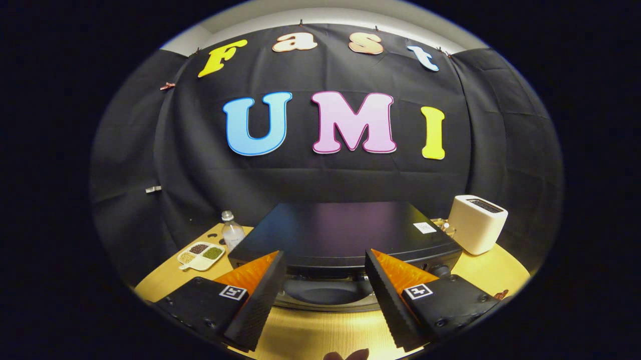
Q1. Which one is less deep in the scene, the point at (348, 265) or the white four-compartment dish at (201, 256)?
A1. the point at (348, 265)

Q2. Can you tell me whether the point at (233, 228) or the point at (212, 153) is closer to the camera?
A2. the point at (233, 228)

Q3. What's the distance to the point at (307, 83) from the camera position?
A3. 55.5 centimeters

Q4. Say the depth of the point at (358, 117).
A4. 59.9 centimeters

